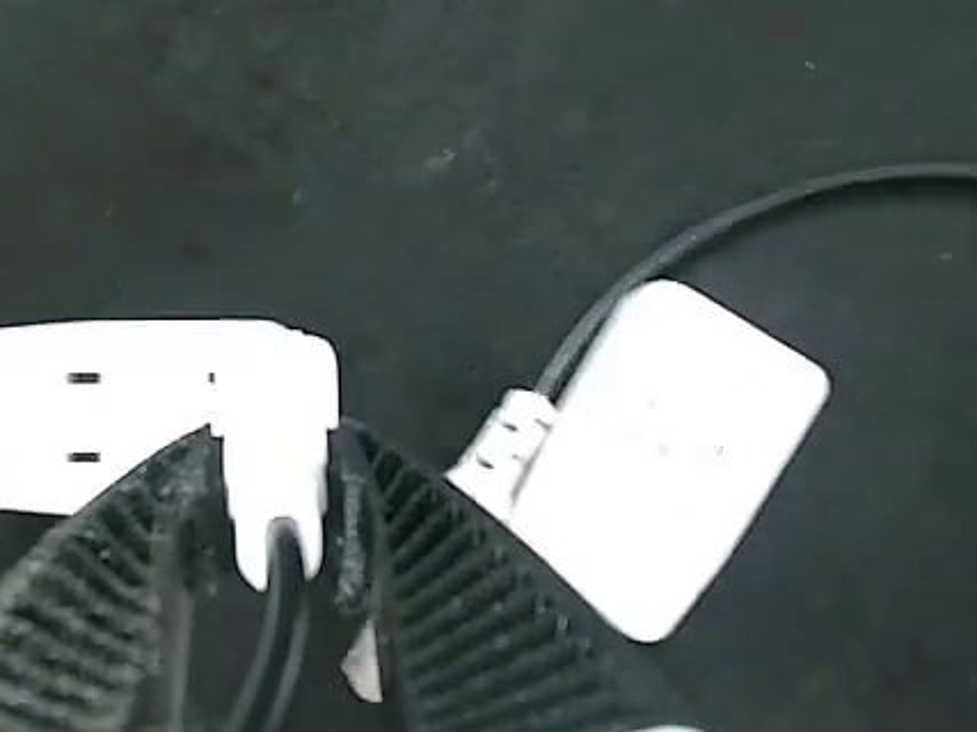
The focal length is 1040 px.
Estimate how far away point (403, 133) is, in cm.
18.1
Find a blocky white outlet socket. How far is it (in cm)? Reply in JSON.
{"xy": [101, 412], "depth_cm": 15.2}
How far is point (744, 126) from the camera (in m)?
0.18
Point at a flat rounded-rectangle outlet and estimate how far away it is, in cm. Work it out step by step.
Pixel: (678, 456)
Opposite edges: (561, 400), (751, 516)
Size in pixels = sqrt((751 - 561)**2 + (516 - 400)**2) = 223 px
Actual size ~ 3.2 cm
Distance from the camera = focal length * actual size / size in pixels = 1040 * 3.2 / 223 = 14.9 cm
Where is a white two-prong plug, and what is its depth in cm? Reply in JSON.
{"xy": [273, 504], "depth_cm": 12.9}
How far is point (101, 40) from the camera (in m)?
0.18
